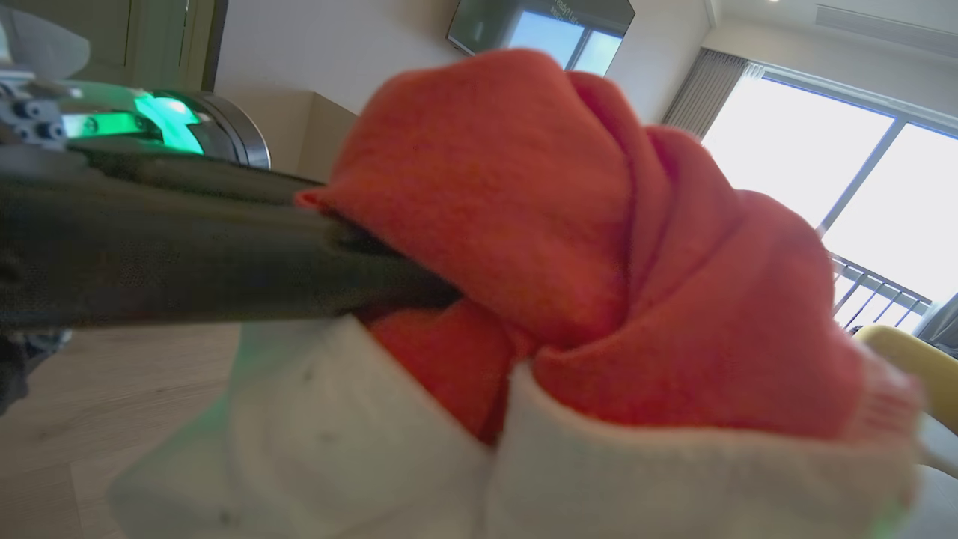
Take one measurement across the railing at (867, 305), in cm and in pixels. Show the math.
Physical size ~ 38.6 cm
Edge pixels: (858, 325), (882, 277)
Size in the image = sqrt((882 - 858)**2 + (325 - 277)**2) = 54 px
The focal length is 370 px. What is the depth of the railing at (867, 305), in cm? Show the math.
Depth = focal length * physical size / size in the image = 370 * 38.6 / 54 = 264.5 cm
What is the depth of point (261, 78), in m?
1.212
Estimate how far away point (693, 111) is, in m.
3.096
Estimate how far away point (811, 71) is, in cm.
268.6
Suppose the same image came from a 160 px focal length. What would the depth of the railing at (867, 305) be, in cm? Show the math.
Depth = focal length * physical size / size in the image = 160 * 38.6 / 54 = 114.4 cm
